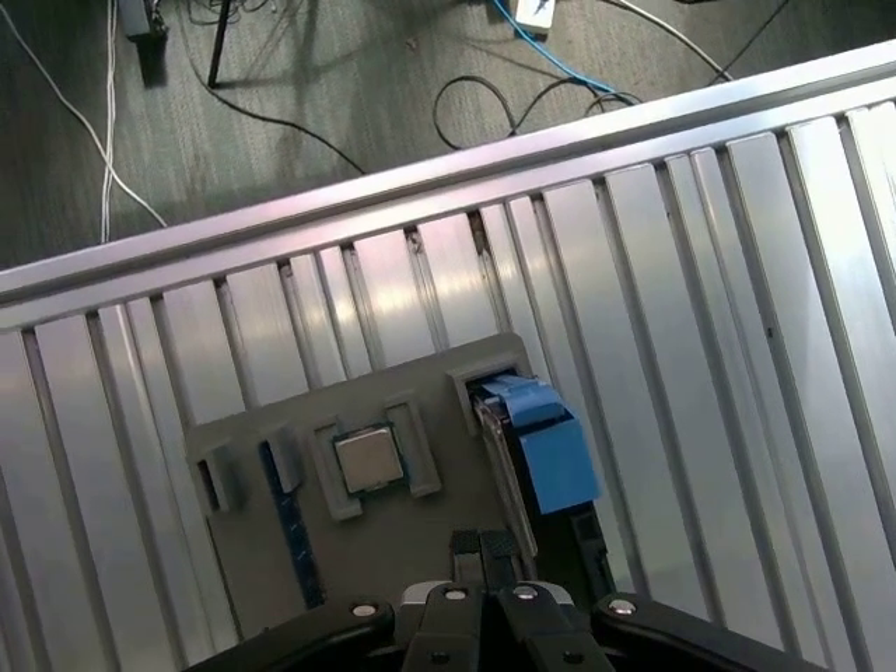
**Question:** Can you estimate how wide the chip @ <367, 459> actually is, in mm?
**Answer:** 32 mm

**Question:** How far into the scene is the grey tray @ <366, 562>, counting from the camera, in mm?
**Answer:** 323 mm

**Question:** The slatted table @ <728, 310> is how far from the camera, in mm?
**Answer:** 342 mm

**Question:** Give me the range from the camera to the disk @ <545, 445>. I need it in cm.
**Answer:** 17.7 cm

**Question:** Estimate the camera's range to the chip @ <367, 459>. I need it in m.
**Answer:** 0.314 m

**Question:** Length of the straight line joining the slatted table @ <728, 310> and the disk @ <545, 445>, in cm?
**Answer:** 22.5 cm

